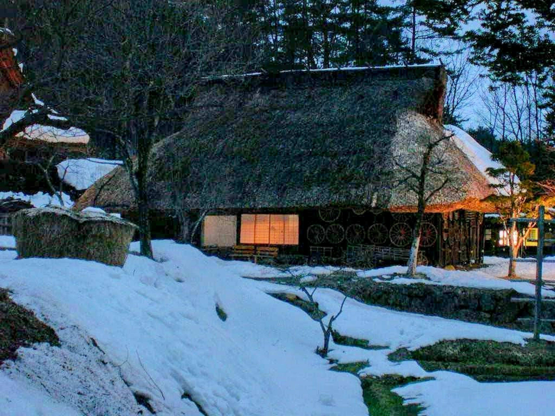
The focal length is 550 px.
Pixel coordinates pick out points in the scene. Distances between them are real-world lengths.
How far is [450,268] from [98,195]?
42.8 ft

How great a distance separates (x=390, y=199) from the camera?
1611 centimetres

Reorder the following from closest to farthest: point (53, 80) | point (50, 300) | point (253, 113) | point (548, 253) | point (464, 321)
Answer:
point (50, 300), point (53, 80), point (464, 321), point (253, 113), point (548, 253)

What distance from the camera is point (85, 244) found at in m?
6.66

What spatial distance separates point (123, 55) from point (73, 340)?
7.75 metres

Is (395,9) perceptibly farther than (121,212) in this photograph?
Yes

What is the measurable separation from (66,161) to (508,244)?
2177cm

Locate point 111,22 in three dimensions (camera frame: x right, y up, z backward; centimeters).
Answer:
(-369, 413, -1220)

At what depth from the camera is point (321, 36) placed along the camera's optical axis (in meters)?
30.8

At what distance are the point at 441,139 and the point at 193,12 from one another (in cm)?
719

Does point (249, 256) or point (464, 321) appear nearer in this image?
point (464, 321)

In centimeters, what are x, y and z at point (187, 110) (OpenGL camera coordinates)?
(-261, 283, -1596)

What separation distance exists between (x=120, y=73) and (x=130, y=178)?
2487 millimetres

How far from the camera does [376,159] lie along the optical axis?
695 inches

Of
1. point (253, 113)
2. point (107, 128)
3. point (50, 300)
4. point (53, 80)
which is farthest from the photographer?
point (253, 113)

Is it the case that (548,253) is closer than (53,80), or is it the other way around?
(53,80)

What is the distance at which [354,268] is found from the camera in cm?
1759

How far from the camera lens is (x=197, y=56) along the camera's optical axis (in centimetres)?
1250

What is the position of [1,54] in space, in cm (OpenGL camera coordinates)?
(-635, 353, -1260)

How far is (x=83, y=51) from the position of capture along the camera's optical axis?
39.9 ft

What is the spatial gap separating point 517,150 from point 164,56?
472 inches

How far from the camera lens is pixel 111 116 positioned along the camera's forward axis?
21.1ft

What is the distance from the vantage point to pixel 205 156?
68.2ft
